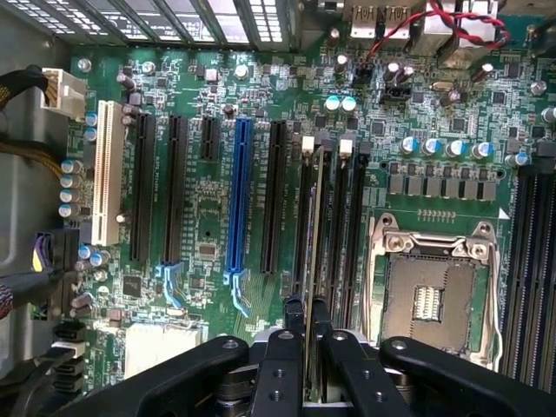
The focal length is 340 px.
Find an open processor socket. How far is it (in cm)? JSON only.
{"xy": [431, 294], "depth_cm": 20.0}
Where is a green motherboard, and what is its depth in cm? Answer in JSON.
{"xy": [208, 217], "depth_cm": 21.2}
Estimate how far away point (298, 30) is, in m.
0.188
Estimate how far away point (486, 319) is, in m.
0.199
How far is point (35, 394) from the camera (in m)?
0.202
